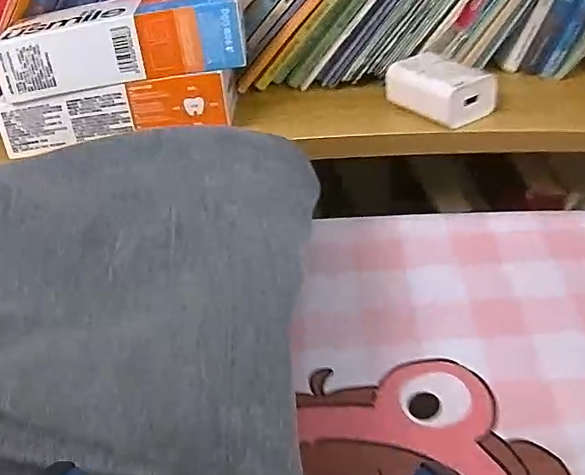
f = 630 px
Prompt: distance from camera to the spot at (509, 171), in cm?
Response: ~48.0 centimetres.

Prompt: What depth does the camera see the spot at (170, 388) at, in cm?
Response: ~18.0 centimetres.

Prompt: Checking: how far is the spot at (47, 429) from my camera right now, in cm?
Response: ~17.2 centimetres.

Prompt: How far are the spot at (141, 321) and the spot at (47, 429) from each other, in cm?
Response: ~5.1 centimetres.

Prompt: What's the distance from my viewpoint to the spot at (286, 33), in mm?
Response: ~377 millimetres.

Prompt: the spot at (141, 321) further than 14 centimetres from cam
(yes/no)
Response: Yes.

